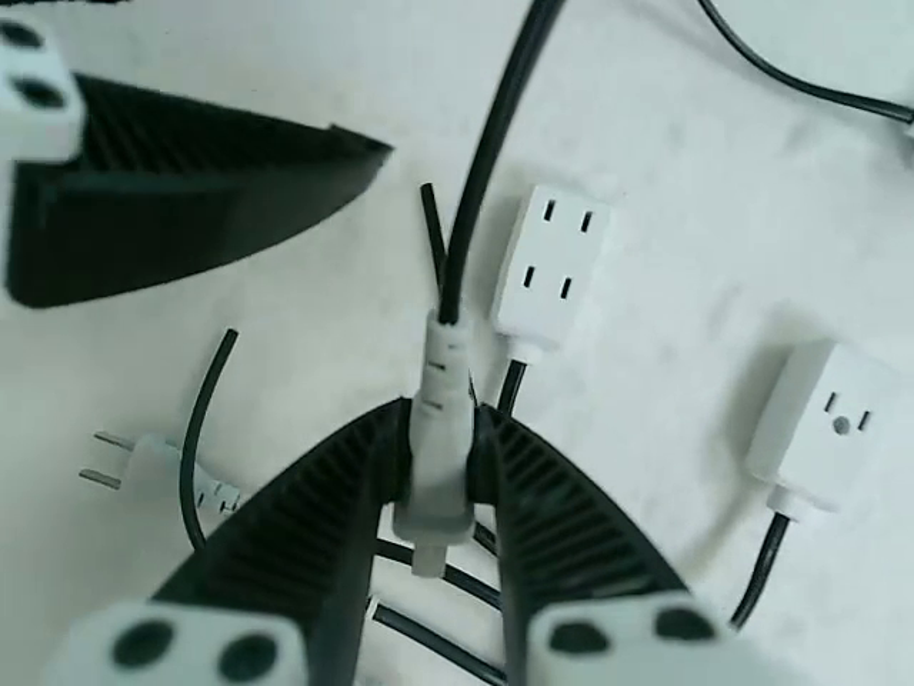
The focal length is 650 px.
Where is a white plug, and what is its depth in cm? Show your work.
Position in the image: (560, 235)
Endpoints: (515, 357), (574, 193)
Apparent span = sqrt((574 - 515)^2 + (357 - 193)^2) = 174 px
Physical span: about 5.6 cm
Distance = focal length * physical span / apparent span = 650 * 5.6 / 174 = 20.9 cm
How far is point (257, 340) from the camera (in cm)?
22.4
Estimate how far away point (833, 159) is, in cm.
22.9
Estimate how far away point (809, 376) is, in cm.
20.9
